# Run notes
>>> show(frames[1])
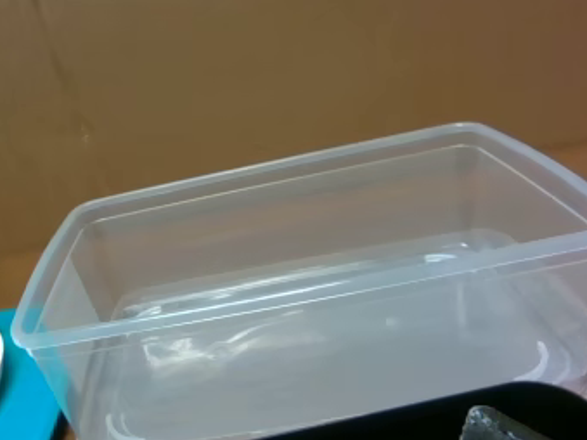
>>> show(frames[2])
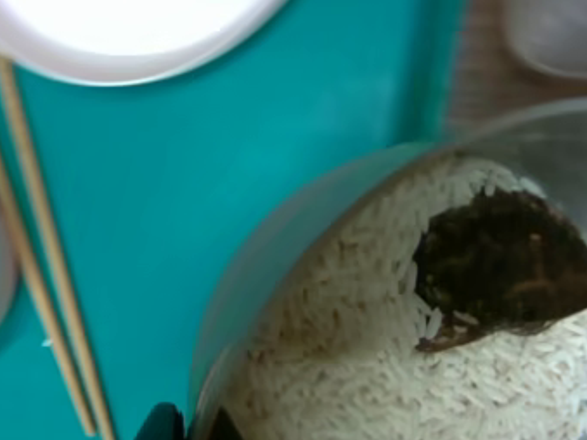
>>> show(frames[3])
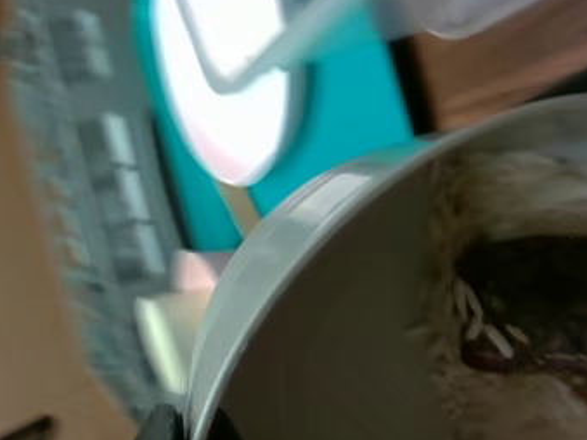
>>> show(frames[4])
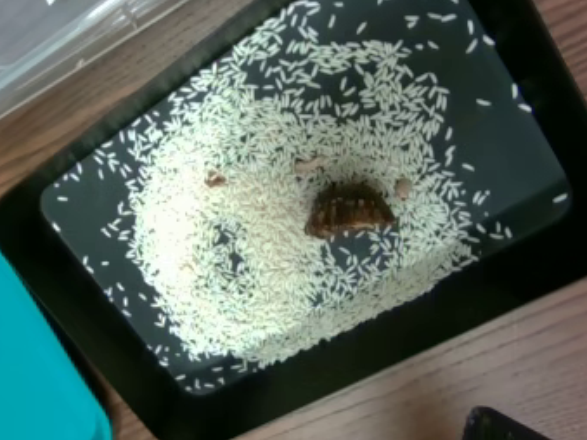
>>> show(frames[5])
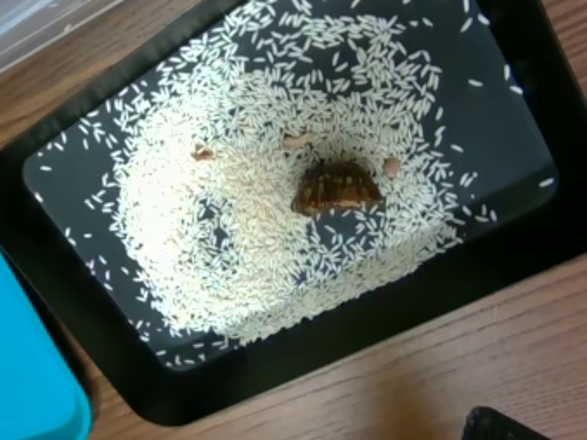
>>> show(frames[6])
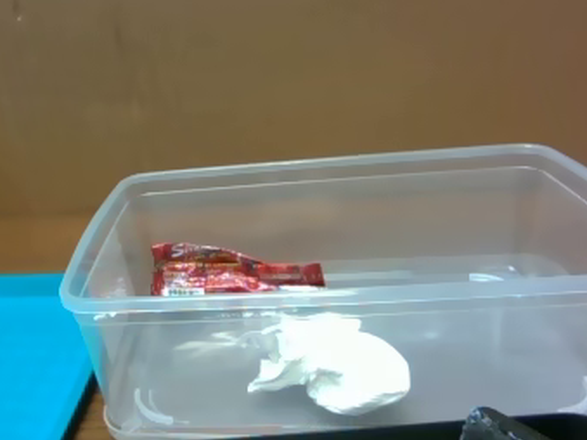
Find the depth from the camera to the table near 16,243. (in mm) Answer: 564 millimeters
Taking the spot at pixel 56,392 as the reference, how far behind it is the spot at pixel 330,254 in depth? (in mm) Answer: 109 millimeters
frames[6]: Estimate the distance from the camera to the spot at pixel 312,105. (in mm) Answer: 585 millimeters
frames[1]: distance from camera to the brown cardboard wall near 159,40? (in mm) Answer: 541 millimeters
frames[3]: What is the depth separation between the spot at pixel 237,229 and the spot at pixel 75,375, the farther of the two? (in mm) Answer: 576 millimeters
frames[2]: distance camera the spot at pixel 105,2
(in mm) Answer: 245 millimeters
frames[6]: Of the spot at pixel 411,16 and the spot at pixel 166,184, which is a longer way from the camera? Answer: The spot at pixel 411,16
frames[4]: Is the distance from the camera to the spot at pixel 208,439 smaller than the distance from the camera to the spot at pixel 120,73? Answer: No
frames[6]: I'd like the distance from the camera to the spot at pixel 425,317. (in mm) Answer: 297 millimeters
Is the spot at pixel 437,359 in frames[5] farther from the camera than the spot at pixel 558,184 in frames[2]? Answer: Yes
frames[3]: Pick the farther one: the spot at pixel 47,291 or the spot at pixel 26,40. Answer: The spot at pixel 47,291
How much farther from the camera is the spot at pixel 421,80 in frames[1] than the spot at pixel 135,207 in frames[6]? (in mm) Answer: 176 millimeters
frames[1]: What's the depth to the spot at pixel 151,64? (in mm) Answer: 551 millimeters
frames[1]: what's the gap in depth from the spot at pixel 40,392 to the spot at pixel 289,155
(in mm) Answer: 226 millimeters
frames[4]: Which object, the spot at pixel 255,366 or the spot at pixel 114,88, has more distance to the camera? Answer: The spot at pixel 255,366
